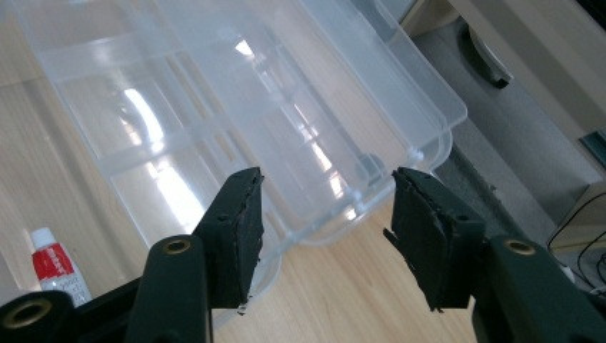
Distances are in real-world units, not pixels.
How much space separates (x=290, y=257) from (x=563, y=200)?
5.715 ft

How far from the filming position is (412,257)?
0.089m

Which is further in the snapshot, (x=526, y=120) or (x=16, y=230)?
(x=526, y=120)

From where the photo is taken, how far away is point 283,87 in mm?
429

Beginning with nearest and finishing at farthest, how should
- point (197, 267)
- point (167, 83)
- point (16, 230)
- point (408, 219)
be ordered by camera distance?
1. point (197, 267)
2. point (408, 219)
3. point (16, 230)
4. point (167, 83)

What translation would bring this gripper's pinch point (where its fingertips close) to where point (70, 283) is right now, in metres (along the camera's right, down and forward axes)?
(-0.203, 0.088, 0.145)

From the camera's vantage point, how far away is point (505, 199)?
1.381 meters

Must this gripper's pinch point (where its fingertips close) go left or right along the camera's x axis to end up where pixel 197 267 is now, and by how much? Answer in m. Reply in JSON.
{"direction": "left", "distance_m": 0.029}

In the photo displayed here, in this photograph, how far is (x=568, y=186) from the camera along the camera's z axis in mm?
1564

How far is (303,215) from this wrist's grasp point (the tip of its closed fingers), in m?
0.260

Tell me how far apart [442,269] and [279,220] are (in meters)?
0.291

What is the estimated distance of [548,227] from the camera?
55.09 inches

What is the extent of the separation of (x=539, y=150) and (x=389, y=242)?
1658 millimetres

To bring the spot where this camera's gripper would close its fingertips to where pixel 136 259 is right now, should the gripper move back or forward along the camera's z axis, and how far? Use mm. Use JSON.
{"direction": "forward", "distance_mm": 182}

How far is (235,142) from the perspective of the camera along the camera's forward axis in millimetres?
377

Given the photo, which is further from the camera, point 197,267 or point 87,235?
point 87,235

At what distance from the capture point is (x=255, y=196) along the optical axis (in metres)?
0.092

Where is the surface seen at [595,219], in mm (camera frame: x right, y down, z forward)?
(1211, 200, 1278)

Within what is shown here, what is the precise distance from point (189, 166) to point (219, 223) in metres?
0.295

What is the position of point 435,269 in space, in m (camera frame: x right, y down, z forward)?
(0.033, 0.024, 0.076)

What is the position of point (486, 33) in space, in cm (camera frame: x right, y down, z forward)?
(67.2, -50.2, 112.4)

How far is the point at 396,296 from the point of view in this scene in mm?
368

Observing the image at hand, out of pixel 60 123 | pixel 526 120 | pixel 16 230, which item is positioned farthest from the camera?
pixel 526 120

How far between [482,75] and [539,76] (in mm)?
644

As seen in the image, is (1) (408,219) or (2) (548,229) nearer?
(1) (408,219)

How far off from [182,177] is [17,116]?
16.9cm

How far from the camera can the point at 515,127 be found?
1.611m
